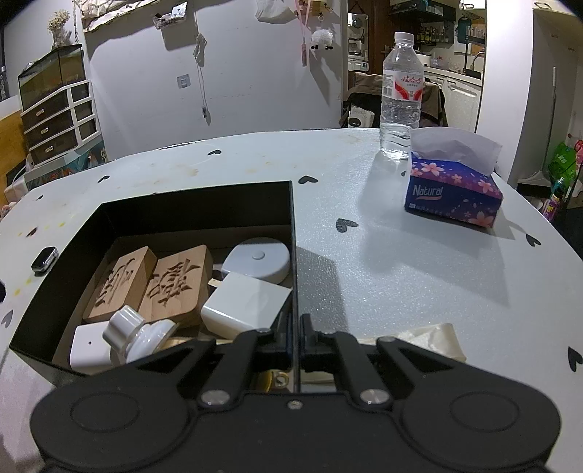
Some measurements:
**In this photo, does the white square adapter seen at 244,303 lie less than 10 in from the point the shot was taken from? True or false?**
true

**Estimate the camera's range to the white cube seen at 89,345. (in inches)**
5.6

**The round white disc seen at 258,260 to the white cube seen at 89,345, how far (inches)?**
6.0

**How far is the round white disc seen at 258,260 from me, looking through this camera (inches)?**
8.7

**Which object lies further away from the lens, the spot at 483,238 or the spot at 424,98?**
spot at 424,98

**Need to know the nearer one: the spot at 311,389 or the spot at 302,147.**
spot at 311,389

